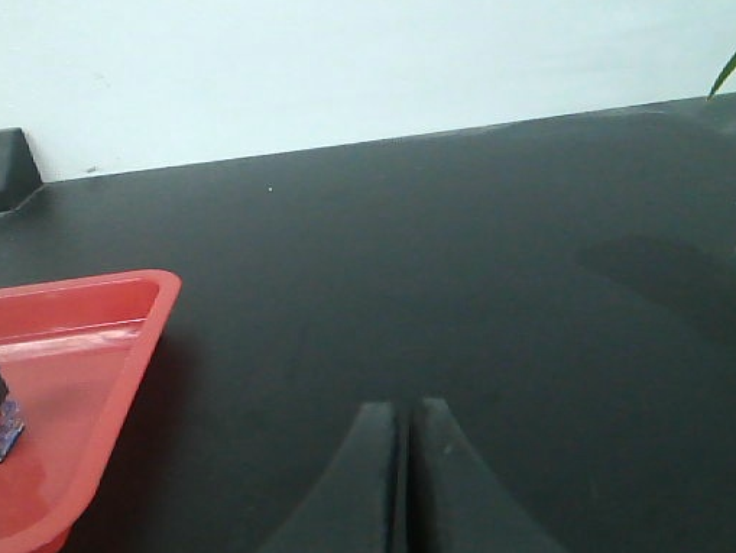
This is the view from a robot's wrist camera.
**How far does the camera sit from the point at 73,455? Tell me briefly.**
Depth: 40.0 cm.

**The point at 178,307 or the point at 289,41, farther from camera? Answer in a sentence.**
It would be the point at 289,41.

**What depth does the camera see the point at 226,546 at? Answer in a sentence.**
The point at 226,546 sits about 33.0 cm away.

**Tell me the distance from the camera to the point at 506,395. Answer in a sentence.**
The point at 506,395 sits about 39.5 cm away.

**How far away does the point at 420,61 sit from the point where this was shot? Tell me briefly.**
82.3 cm, roughly.

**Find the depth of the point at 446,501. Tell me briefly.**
Roughly 8.5 cm from the viewpoint.

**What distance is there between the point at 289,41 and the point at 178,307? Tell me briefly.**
roughly 39.6 cm

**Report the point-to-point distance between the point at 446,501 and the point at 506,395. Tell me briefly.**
~32.0 cm

